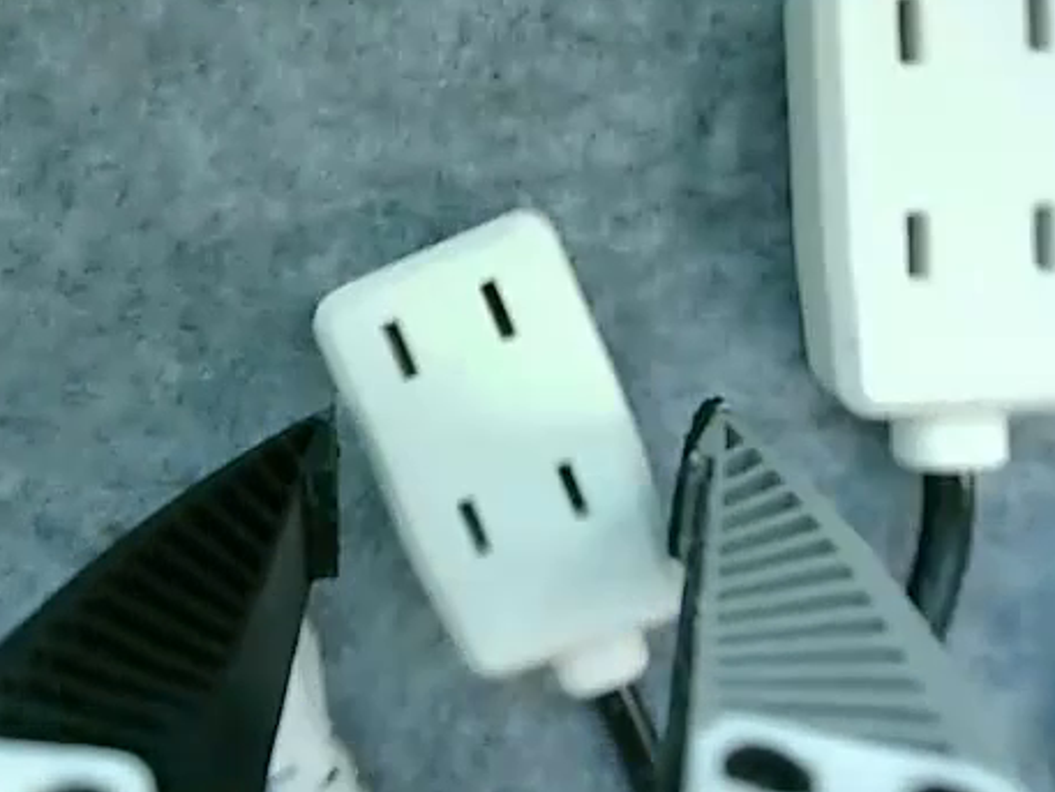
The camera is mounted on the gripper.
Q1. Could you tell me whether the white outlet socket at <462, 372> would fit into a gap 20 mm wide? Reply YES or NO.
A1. NO

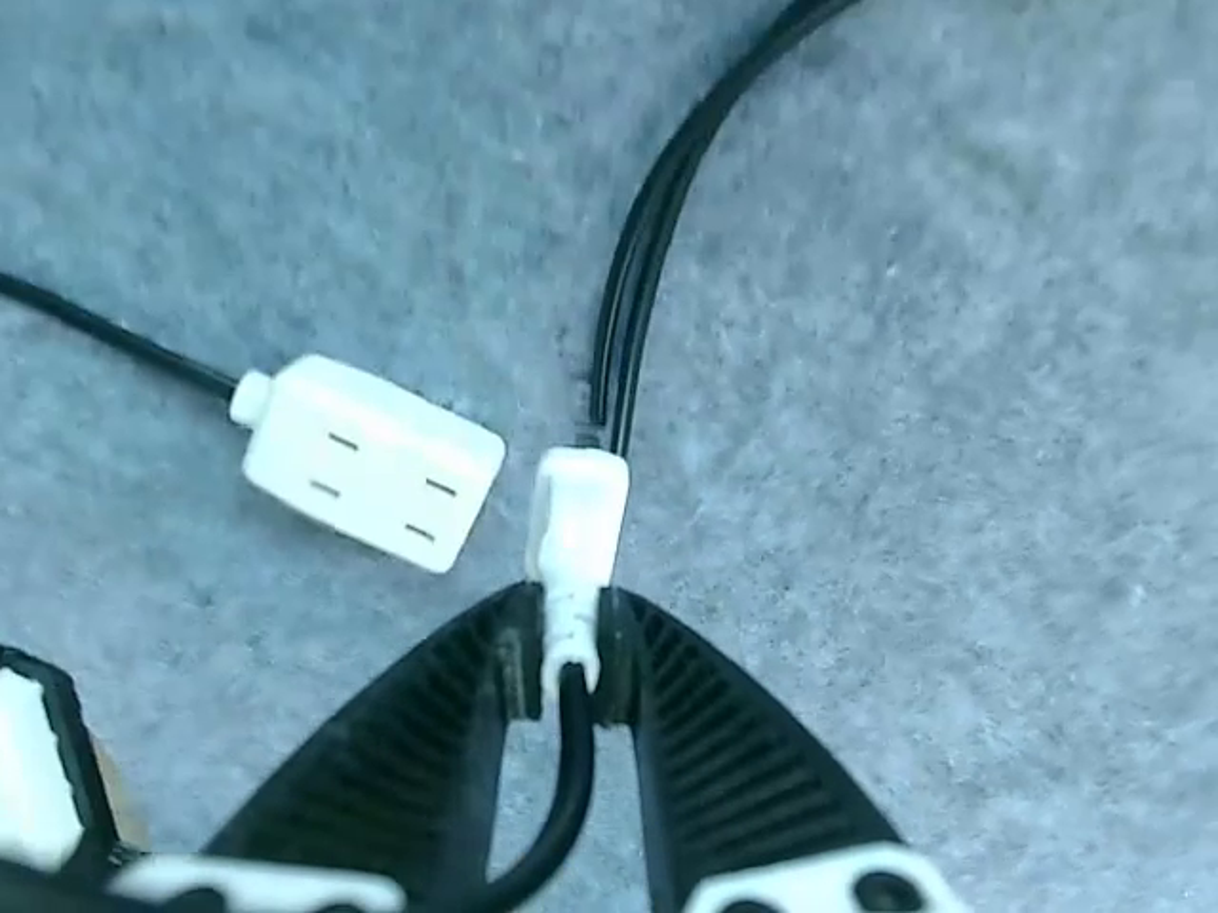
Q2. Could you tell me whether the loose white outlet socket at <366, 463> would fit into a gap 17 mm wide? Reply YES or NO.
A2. NO

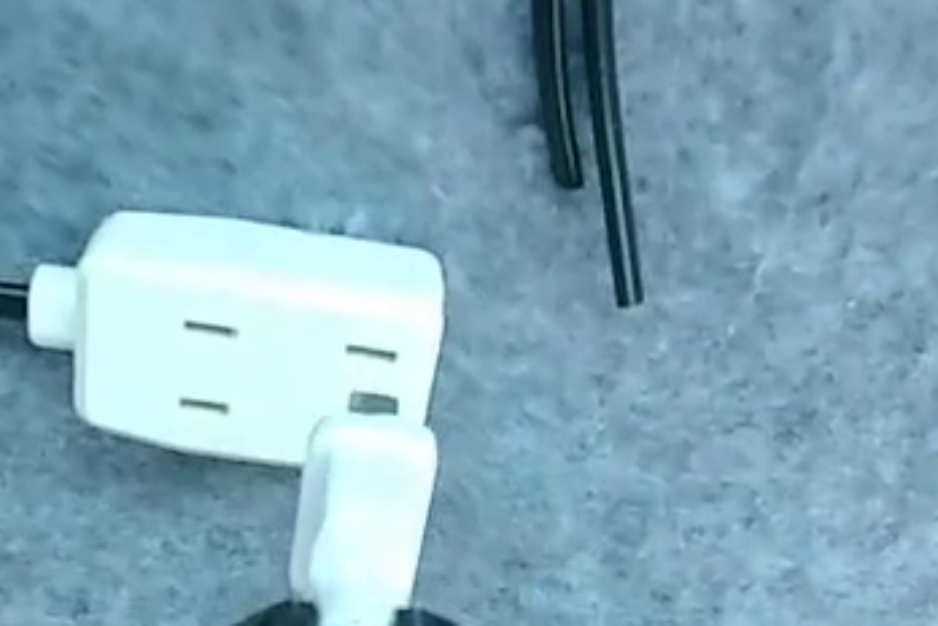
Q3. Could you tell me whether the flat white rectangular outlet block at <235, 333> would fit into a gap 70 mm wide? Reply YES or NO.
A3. YES

